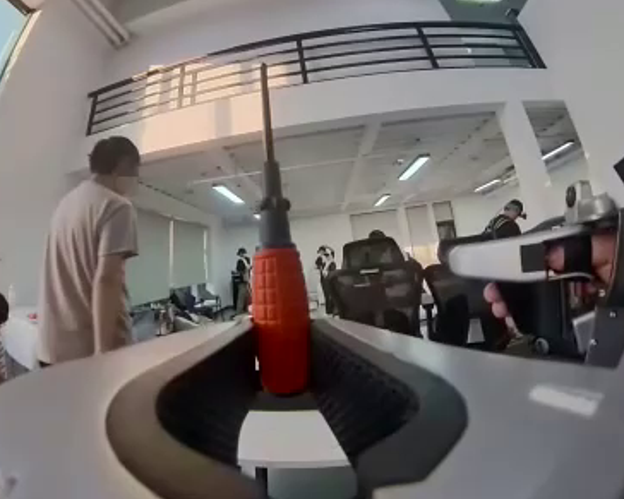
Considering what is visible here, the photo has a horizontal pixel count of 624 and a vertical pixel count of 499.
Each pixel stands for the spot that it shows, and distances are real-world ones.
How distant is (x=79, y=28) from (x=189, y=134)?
2929 mm

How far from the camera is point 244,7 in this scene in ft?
8.857

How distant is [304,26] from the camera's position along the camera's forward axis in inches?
104.30

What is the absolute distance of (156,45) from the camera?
8.983 ft

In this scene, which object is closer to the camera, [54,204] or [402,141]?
[54,204]

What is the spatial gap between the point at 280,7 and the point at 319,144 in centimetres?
215.6

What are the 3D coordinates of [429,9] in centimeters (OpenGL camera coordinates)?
(184.6, 336.9, -263.1)

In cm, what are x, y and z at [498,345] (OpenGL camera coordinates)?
(114.5, -63.0, -144.8)

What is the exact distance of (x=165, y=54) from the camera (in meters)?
2.719

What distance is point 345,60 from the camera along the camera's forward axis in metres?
2.556

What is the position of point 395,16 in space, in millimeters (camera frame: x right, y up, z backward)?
(1259, 3138, -2627)

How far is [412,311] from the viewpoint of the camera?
145.5 centimetres

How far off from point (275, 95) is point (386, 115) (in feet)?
3.898

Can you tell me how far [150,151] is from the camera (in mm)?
2385

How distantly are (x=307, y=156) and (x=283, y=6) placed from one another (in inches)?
92.26

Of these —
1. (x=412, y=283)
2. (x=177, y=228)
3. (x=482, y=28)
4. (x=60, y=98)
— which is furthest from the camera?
(x=177, y=228)

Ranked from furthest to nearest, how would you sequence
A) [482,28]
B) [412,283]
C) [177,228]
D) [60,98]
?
1. [177,228]
2. [482,28]
3. [60,98]
4. [412,283]

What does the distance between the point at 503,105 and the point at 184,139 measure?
363.6 centimetres

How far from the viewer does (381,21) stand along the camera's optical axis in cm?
262.8

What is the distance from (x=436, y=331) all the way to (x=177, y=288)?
18.400ft

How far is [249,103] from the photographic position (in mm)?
2337

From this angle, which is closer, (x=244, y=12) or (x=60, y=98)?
(x=60, y=98)

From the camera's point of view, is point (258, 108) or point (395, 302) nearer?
point (395, 302)
